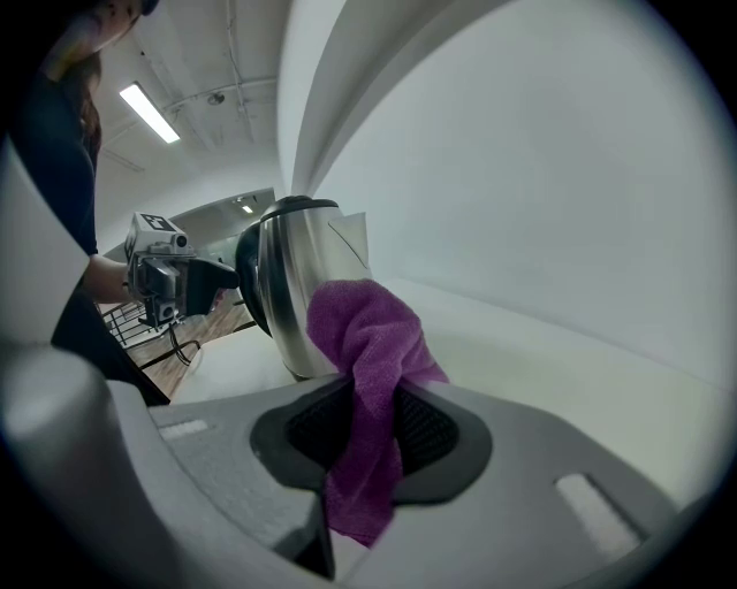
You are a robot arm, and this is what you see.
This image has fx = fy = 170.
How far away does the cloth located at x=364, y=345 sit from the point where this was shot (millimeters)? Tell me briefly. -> The cloth located at x=364, y=345 lies at roughly 101 millimeters from the camera.
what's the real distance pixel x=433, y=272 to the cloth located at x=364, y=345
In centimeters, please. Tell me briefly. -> Taking depth into account, pixel x=433, y=272 and the cloth located at x=364, y=345 are 37.1 centimeters apart.
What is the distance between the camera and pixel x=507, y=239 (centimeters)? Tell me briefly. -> From the viewpoint of this photo, pixel x=507, y=239 is 24.1 centimeters away.
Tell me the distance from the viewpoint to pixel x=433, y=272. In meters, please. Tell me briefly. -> The estimated depth of pixel x=433, y=272 from the camera is 0.427 meters.
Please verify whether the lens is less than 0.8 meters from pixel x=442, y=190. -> yes
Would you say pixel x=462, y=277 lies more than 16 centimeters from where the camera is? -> yes
